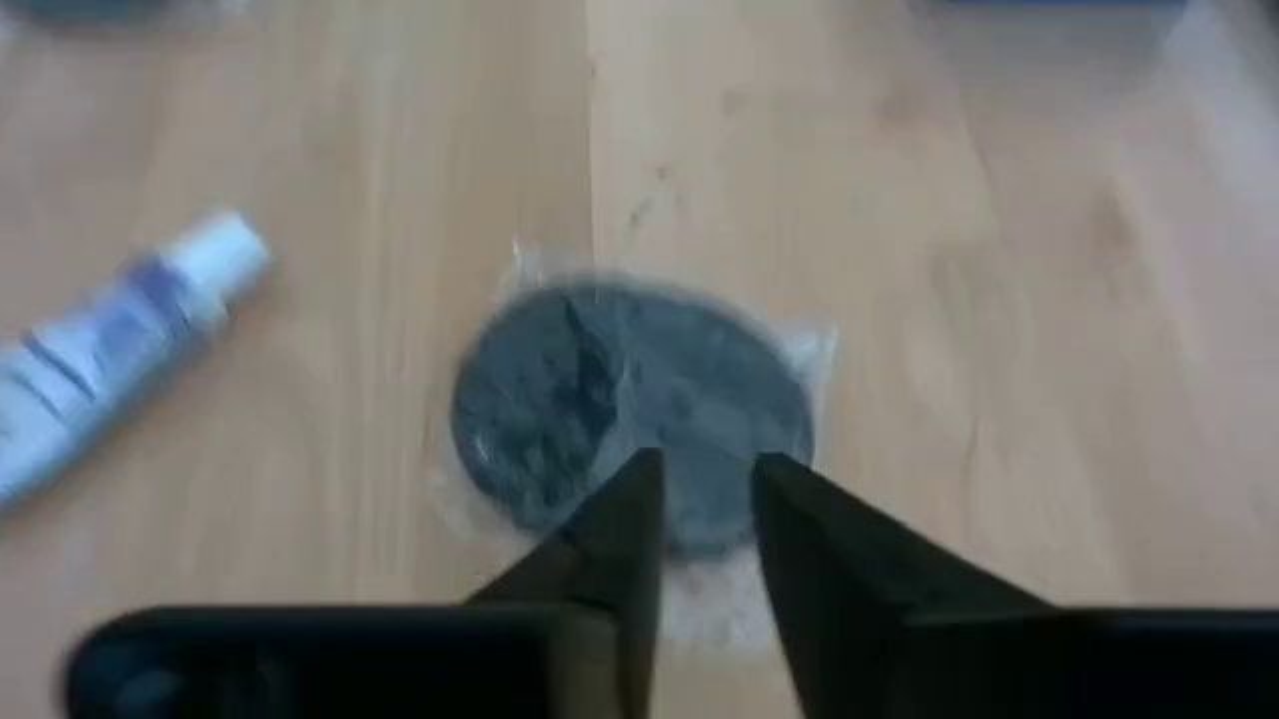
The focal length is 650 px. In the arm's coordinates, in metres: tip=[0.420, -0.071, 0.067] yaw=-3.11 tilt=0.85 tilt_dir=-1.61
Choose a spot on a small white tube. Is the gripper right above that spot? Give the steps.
Small white tube: pixel (90, 358)
Going straight down, the gripper lands at: (671, 548)
Offset right in the image ~ -0.143 m
Offset up in the image ~ 0.041 m
Image right, in the arm's axes = (cos(yaw), sin(yaw)) = (cos(-3.11), sin(-3.11)) = (-1.000, -0.032)
Image up, in the arm's axes = (-sin(yaw), cos(yaw)) = (0.032, -1.000)
Move = offset right * image right + offset up * image up = -0.143 * (-1.000, -0.032) + 0.041 * (0.032, -1.000) = (0.144, -0.036) m
Goal = tip + move = (0.420, -0.071) + (0.144, -0.036) = (0.564, -0.107) m
Length of the move = sqrt(0.144**2 + (-0.036)**2) = 0.148 m
Lined up (within 0.02 m)? 0.148 >= 0.02, so no
